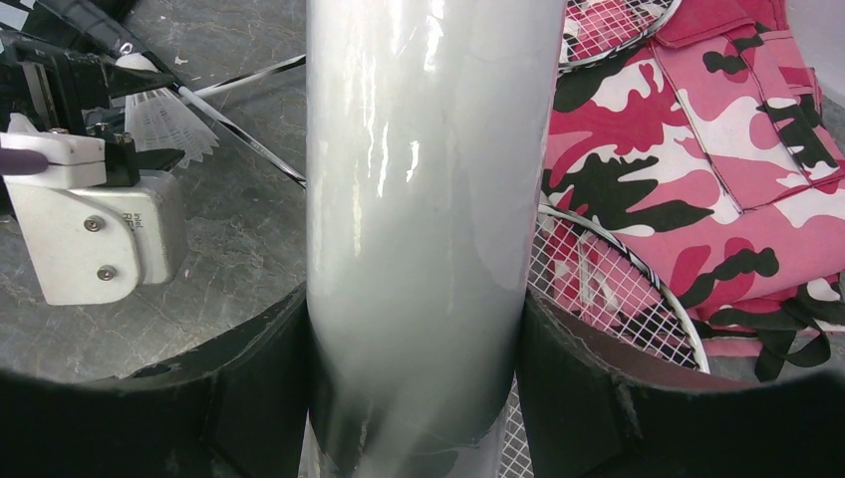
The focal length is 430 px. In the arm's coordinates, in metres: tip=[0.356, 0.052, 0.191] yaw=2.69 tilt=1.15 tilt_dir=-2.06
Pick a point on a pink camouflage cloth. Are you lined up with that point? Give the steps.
Pink camouflage cloth: at (697, 159)
Spot straight below the gripper: (415, 288)
Error right in the image ~ 0.233 m
Error up in the image ~ 0.125 m
Image right, in the arm's axes = (cos(yaw), sin(yaw)) = (cos(2.69), sin(2.69)) = (-0.900, 0.436)
Image up, in the arm's axes = (-sin(yaw), cos(yaw)) = (-0.436, -0.900)
Move = error right * image right + error up * image up = 0.233 * (-0.900, 0.436) + 0.125 * (-0.436, -0.900) = (-0.264, -0.011) m
Target = tip + move = (0.356, 0.052) + (-0.264, -0.011) = (0.092, 0.041) m
Distance to move = sqrt((-0.264)**2 + (-0.011)**2) = 0.264 m
Lined up (within 0.02 m)? 0.264 >= 0.02, so no
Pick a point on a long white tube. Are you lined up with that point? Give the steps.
Long white tube: at (432, 70)
Spot straight below the gripper: (415, 288)
Error right in the image ~ -0.001 m
Error up in the image ~ 0.033 m
Image right, in the arm's axes = (cos(yaw), sin(yaw)) = (cos(2.69), sin(2.69)) = (-0.900, 0.436)
Image up, in the arm's axes = (-sin(yaw), cos(yaw)) = (-0.436, -0.900)
Move = error right * image right + error up * image up = -0.001 * (-0.900, 0.436) + 0.033 * (-0.436, -0.900) = (-0.013, -0.030) m
Target = tip + move = (0.356, 0.052) + (-0.013, -0.030) = (0.343, 0.022) m
Distance to move = sqrt((-0.013)**2 + (-0.030)**2) = 0.033 m
Lined up (within 0.02 m)? 0.033 >= 0.02, so no
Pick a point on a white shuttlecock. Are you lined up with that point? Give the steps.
White shuttlecock: at (165, 126)
Spot straight below the gripper: (415, 288)
Error right in the image ~ -0.160 m
Error up in the image ~ 0.127 m
Image right, in the arm's axes = (cos(yaw), sin(yaw)) = (cos(2.69), sin(2.69)) = (-0.900, 0.436)
Image up, in the arm's axes = (-sin(yaw), cos(yaw)) = (-0.436, -0.900)
Move = error right * image right + error up * image up = -0.160 * (-0.900, 0.436) + 0.127 * (-0.436, -0.900) = (0.089, -0.184) m
Target = tip + move = (0.356, 0.052) + (0.089, -0.184) = (0.445, -0.132) m
Distance to move = sqrt(0.089**2 + (-0.184)**2) = 0.204 m
Lined up (within 0.02 m)? 0.204 >= 0.02, so no
